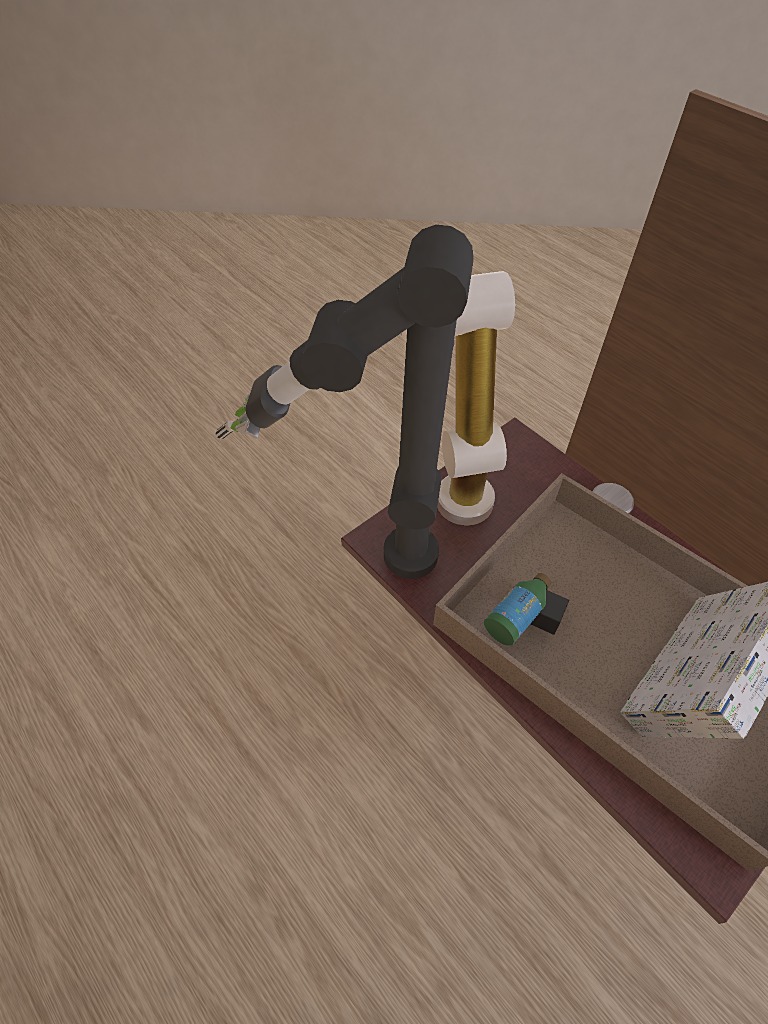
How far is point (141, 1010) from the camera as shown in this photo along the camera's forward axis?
4.636ft

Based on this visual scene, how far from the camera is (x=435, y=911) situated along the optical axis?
1.525m

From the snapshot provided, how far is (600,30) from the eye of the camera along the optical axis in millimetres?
2610

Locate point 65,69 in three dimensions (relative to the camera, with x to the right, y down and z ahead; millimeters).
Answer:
(-1385, -1924, 2845)

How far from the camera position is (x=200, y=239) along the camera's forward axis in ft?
10.436

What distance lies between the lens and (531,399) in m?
2.537

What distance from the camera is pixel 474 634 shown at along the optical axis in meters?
1.104

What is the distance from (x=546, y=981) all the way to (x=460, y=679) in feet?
2.337

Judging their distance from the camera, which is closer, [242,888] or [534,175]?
[242,888]

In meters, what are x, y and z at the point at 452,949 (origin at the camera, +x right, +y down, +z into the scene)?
(0.155, 0.991, 1.482)

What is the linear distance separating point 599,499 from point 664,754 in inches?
18.53

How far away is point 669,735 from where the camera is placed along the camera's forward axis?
101.4 cm

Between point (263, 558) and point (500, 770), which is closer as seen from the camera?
point (500, 770)

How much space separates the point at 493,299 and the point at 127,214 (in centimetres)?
295.7

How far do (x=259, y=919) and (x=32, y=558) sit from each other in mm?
1290

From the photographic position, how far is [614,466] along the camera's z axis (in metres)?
1.820

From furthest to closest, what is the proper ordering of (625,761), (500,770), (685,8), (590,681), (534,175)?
(534,175)
(685,8)
(500,770)
(590,681)
(625,761)

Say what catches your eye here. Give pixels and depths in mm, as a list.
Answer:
- box (708, 671): 981 mm
- bottle (518, 609): 1091 mm
